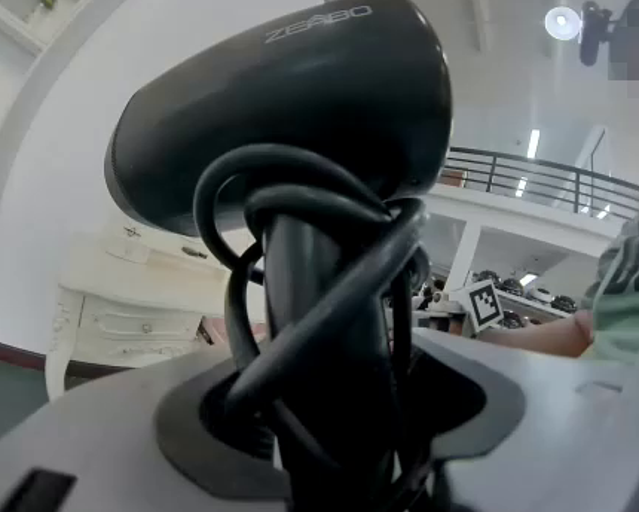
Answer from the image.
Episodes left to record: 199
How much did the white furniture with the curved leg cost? Can't tell from the photo.
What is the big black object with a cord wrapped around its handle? It is a hair dryer.
Find which of the spot at pixel (167, 337) and the spot at pixel (234, 84) lies farther from the camera. Farther: the spot at pixel (167, 337)
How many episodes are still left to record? There are 199 episodes left to record.
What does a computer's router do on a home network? It passes data between the devices at home and the internet.
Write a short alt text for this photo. A black hair dryer with its cord wrapped around the handle, seen up close in a bright room with white furniture and a railed upper level.
Which is closer to where the photo was taken from, the spot at pixel (401, 185) or the spot at pixel (210, 276)? The spot at pixel (401, 185) is nearer.
